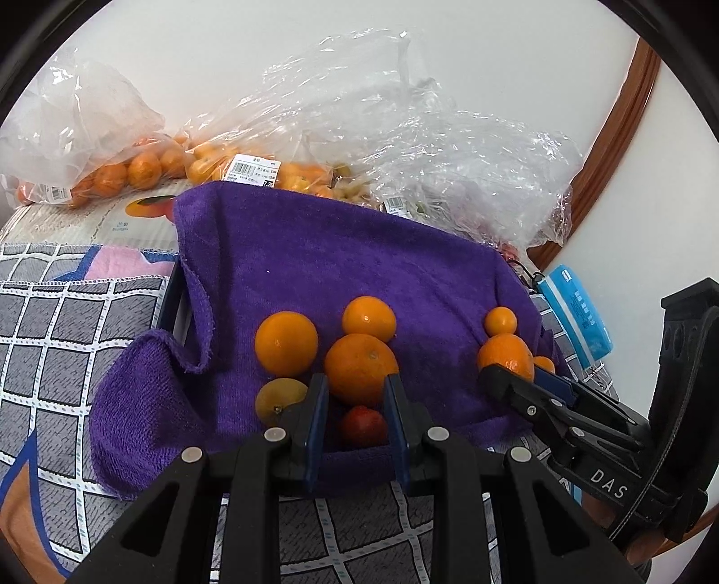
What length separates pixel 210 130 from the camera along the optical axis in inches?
8.27

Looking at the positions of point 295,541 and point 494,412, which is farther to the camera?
point 494,412

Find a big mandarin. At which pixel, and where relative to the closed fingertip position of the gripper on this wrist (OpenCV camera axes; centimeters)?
(506, 355), offset (8.8, -1.0, 1.1)

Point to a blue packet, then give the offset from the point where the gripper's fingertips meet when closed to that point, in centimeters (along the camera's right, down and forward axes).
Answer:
(580, 315), offset (32.5, -3.1, 17.0)

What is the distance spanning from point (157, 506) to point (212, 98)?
361 mm

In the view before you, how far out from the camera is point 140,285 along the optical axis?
139 millimetres

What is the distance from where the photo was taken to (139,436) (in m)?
0.067

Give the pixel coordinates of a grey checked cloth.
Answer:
(68, 337)

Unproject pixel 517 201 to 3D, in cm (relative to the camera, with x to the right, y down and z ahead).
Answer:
(19.2, -13.2, 26.7)

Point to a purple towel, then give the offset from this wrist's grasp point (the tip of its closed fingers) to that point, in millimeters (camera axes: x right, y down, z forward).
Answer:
[315, 252], offset (-33, -85, 94)

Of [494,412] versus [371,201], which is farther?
[371,201]

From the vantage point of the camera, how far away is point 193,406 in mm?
104

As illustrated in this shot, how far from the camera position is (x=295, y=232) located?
219mm

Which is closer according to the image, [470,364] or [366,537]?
[366,537]

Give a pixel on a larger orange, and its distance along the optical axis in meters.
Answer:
[362,369], 0.134 meters

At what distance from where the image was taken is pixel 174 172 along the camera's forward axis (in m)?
0.224

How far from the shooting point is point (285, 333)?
0.423 feet

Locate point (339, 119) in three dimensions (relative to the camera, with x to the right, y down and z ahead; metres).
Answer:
(-0.017, -0.207, 0.244)

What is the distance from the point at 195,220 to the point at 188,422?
0.122m

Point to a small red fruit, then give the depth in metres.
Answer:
(363, 427), 0.122 metres

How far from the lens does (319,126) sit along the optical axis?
0.242 m

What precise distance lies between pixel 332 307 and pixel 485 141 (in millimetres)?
242

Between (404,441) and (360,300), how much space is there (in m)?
0.104
